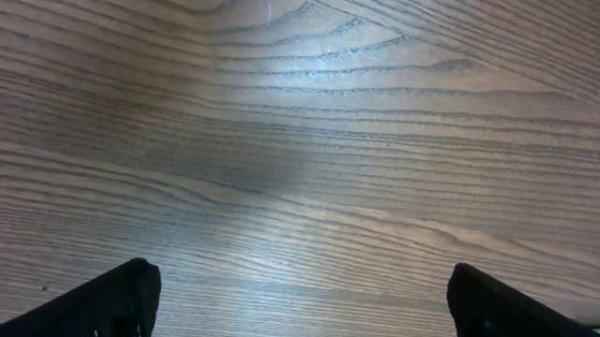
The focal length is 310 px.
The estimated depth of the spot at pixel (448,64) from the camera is 8 inches.
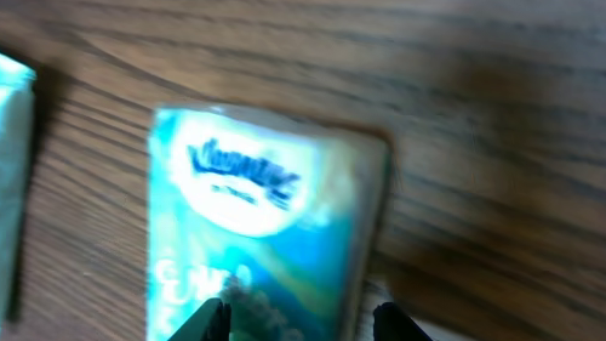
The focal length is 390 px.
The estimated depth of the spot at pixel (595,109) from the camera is 3 inches.
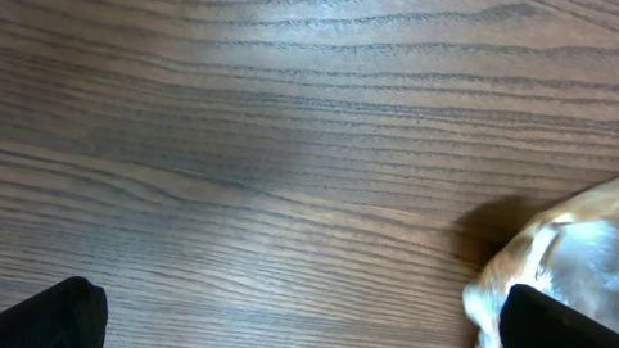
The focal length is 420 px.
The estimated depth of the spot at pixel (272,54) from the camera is 7 inches.
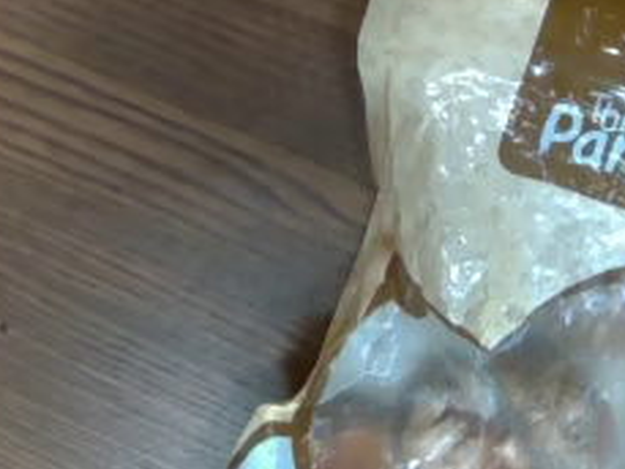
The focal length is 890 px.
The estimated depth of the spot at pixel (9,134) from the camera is 11 inches.
